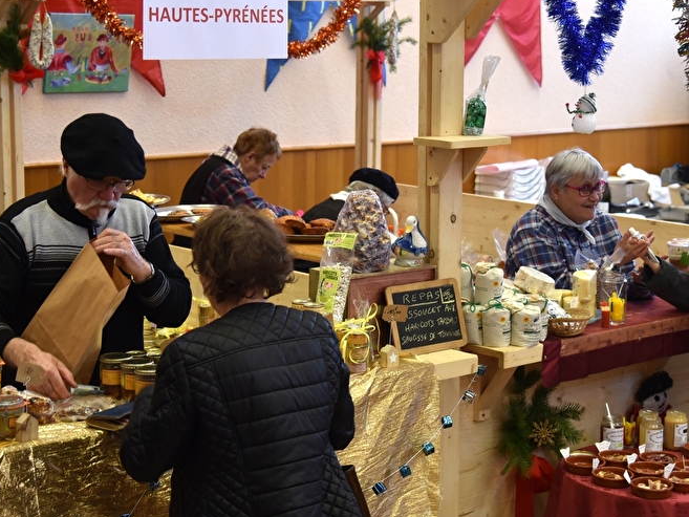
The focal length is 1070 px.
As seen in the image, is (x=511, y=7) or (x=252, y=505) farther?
(x=511, y=7)

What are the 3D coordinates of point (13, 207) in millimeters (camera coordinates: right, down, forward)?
(-904, -140, 2895)

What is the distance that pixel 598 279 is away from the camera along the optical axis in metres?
4.13

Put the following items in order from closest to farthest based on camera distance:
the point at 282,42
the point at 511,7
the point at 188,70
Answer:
1. the point at 282,42
2. the point at 188,70
3. the point at 511,7

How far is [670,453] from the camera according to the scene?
154 inches

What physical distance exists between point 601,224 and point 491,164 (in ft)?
16.1

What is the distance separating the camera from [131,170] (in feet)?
9.15

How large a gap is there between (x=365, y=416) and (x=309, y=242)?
1.18 metres

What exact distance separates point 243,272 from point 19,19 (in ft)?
13.3

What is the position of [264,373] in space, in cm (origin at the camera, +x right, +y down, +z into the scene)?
(-17, 24, 227)

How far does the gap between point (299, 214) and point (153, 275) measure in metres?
3.87

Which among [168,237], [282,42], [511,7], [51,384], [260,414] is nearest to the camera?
[260,414]

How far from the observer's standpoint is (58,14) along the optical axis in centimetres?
687

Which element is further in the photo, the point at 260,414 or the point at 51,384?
the point at 51,384

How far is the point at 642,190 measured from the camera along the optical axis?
32.4ft

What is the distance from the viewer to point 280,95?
27.3ft

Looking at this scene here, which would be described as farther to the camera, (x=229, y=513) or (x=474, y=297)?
(x=474, y=297)

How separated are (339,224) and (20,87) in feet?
10.6

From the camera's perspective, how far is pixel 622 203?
9.70 m

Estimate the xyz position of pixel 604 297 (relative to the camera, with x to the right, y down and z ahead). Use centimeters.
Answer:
(99, 15, 415)

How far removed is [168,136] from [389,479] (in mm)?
4888

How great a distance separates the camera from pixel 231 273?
7.62 ft

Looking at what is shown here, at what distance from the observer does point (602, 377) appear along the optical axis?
4.25m
